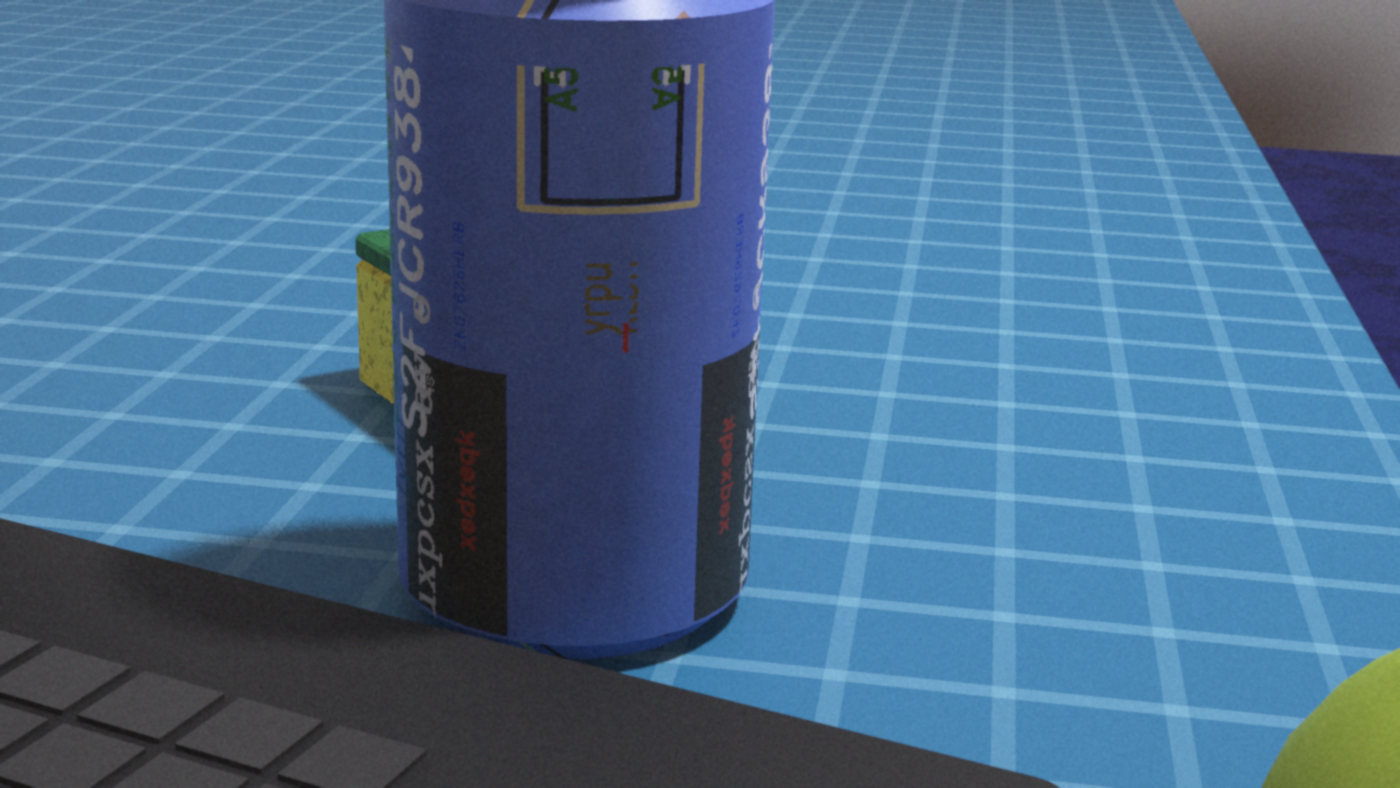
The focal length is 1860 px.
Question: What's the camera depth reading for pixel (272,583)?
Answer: Around 14.4 inches

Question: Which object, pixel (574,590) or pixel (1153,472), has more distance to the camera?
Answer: Pixel (1153,472)

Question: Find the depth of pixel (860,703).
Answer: Around 13.0 inches

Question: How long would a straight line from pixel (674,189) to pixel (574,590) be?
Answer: Around 2.9 inches

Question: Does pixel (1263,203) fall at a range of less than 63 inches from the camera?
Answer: Yes

